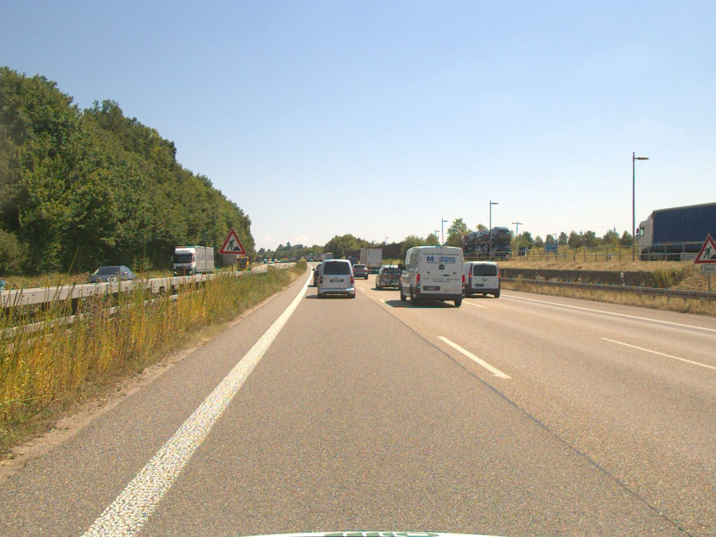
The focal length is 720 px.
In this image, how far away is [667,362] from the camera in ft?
39.9

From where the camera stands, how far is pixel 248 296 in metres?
26.6

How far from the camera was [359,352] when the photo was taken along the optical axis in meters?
13.0

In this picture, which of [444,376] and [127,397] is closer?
[127,397]

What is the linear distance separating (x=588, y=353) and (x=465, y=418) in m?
6.71

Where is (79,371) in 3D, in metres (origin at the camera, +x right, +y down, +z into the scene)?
(-3.33, 1.18, 8.58)

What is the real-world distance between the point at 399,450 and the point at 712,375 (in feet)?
21.9

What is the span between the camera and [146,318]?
12117 millimetres

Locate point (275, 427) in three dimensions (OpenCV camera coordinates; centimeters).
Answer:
(-79, 145, 690)

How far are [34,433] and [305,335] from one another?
375 inches

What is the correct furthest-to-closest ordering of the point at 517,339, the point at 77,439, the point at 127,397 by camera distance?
the point at 517,339 > the point at 127,397 > the point at 77,439

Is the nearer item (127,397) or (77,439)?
(77,439)

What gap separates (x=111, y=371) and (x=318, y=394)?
3.12m

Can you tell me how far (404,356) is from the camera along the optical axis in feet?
41.1

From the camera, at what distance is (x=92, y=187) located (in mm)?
73915

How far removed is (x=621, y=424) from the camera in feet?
24.0

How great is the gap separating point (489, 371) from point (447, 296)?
53.8ft

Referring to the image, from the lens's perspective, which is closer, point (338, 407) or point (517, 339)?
point (338, 407)

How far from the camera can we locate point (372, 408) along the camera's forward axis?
7901 millimetres

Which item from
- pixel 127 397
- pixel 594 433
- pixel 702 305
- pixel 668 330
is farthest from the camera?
pixel 702 305

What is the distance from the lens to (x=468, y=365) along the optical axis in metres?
11.5

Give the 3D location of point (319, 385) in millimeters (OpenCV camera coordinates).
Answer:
(-504, 1449, 9344)

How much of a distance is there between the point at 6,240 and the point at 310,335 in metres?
50.9
